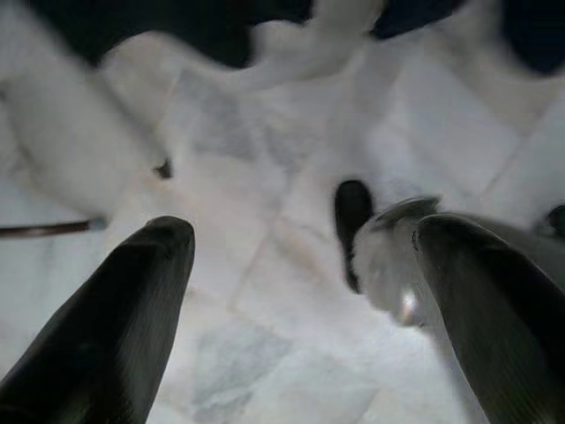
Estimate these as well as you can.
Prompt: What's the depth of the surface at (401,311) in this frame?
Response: ~28.6 cm

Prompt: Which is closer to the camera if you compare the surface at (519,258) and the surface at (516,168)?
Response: the surface at (519,258)

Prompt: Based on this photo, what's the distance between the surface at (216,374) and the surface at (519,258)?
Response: ~64.1 cm

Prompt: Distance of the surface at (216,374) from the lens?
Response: ~62.4 cm

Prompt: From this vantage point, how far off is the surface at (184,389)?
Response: ~63.1 cm

